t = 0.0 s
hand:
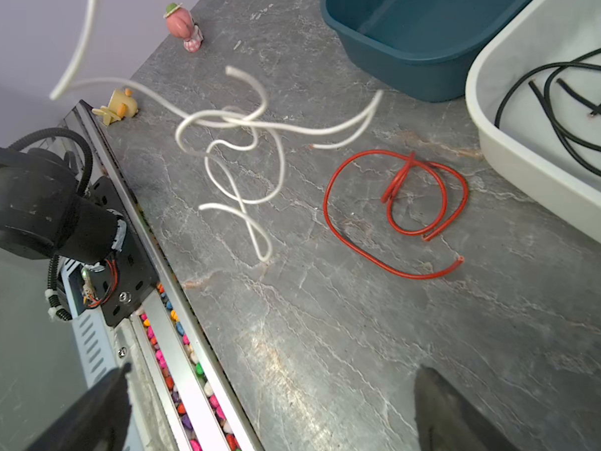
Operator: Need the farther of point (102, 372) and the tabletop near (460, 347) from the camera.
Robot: Point (102, 372)
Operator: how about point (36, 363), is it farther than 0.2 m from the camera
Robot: Yes
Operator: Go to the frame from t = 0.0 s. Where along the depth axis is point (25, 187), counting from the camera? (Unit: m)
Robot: 0.269 m
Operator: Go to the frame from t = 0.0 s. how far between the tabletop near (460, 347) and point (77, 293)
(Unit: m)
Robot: 0.409 m
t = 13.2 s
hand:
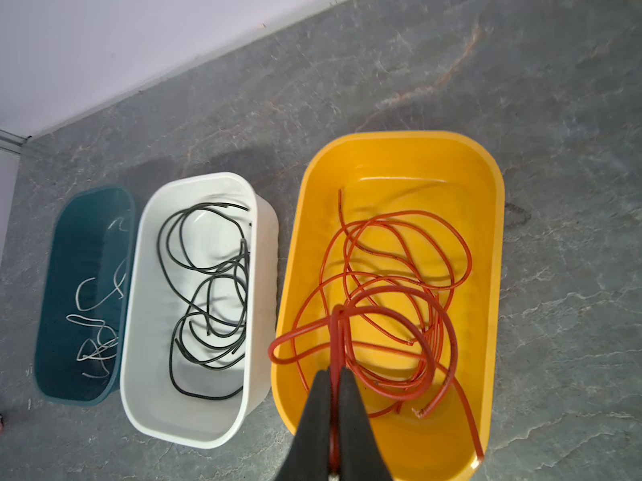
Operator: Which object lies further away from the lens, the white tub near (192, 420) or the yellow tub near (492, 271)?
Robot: The white tub
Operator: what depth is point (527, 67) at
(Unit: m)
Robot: 0.250 m
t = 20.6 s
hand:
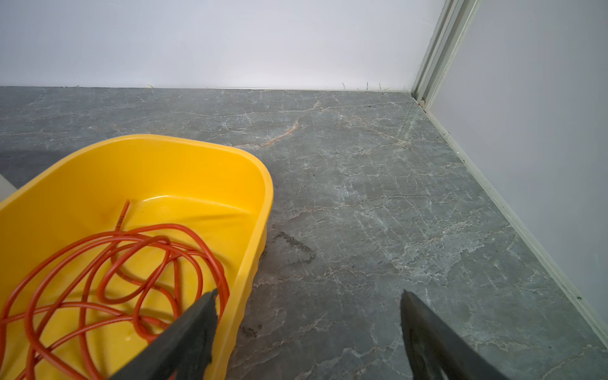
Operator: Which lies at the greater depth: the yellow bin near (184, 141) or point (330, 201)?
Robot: Point (330, 201)
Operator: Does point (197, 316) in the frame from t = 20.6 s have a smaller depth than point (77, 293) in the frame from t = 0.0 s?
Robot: Yes
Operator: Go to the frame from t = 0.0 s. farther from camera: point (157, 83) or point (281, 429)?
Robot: Point (157, 83)
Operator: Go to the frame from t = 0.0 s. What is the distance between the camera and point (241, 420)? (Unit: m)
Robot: 0.276 m
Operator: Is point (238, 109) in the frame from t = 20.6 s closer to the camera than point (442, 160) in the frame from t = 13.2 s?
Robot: No
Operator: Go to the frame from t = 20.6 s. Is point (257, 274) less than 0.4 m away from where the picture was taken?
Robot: Yes
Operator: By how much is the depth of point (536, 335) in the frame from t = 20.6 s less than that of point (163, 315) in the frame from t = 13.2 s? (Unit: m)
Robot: 0.180 m
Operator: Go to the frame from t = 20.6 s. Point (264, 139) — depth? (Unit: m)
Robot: 0.293 m
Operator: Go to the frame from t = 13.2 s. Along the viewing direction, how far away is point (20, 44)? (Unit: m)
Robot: 0.432 m
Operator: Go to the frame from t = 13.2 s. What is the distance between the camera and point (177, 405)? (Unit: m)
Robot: 0.311 m
